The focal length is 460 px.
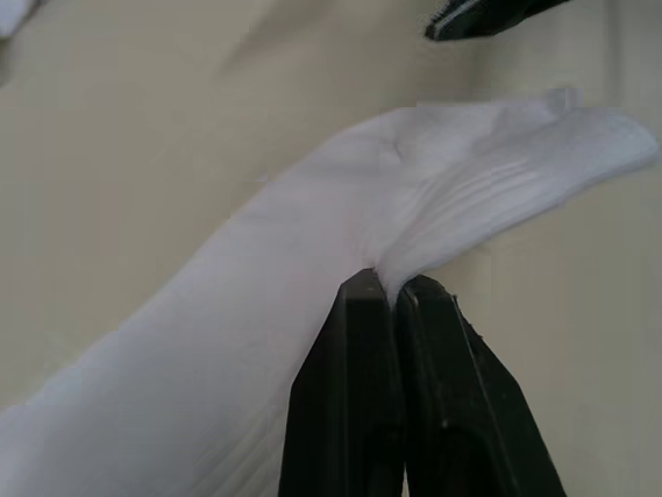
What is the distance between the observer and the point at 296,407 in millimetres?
63

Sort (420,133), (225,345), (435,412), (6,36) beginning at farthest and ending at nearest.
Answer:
1. (6,36)
2. (420,133)
3. (225,345)
4. (435,412)

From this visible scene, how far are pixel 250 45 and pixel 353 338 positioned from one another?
0.174 m

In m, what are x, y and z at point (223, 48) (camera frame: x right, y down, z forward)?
(-0.047, -0.088, 0.200)

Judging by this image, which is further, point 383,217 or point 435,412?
point 383,217

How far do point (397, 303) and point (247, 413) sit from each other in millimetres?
37

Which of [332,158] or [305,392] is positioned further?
[332,158]

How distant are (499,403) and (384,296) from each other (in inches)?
0.97

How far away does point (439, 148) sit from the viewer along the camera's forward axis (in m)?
0.128

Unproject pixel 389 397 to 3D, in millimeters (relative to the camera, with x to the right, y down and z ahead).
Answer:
(8, 19, 60)

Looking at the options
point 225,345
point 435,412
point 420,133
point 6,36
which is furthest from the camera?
point 6,36

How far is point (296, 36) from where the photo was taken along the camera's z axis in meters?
0.210

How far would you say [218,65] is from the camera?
19.3cm

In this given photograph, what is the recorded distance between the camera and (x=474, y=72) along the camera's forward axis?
0.206m

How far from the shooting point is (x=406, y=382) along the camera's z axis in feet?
0.217

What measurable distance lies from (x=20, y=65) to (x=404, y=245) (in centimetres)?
18.1

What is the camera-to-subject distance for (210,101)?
18.2 cm

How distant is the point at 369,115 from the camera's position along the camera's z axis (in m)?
0.184

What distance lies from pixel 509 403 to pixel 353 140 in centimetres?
10.7

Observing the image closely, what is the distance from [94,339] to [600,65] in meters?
0.246

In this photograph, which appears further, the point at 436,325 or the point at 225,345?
the point at 225,345

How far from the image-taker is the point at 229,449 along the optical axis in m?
0.085

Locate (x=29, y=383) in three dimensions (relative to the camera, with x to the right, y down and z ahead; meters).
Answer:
(-0.076, 0.034, 0.118)
